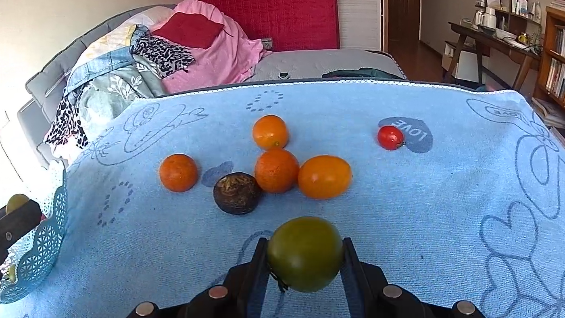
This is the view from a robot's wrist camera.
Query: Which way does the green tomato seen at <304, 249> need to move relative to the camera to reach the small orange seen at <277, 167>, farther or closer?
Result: farther
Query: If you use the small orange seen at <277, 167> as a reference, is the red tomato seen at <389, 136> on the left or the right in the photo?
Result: right
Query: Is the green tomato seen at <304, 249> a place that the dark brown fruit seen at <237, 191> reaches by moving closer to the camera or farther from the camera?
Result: closer
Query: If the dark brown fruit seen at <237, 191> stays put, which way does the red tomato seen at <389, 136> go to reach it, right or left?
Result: left
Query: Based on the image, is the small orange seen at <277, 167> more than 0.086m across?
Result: no
